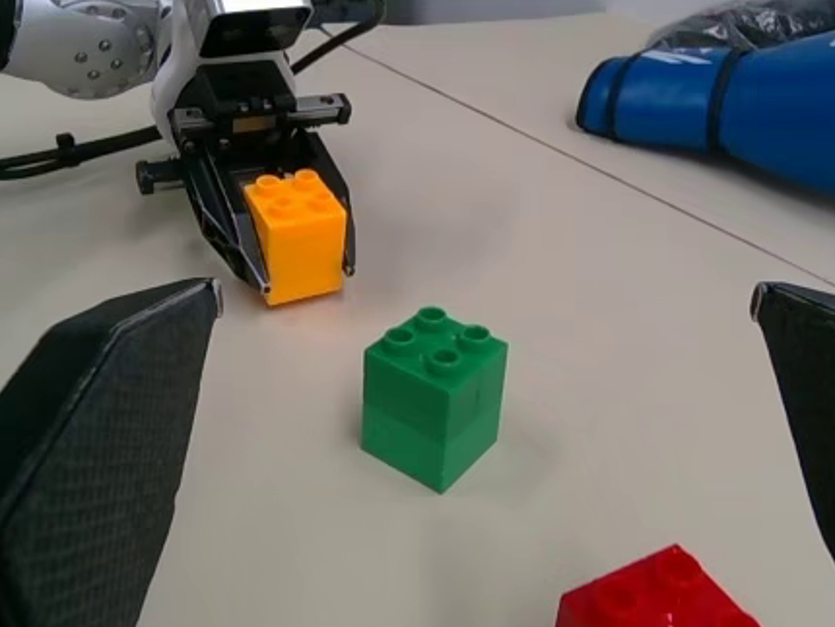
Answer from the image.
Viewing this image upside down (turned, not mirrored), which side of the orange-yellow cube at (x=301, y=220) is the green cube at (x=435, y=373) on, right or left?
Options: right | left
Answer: left
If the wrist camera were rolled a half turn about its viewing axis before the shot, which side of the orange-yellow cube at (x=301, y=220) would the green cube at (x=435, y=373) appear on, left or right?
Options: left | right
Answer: left
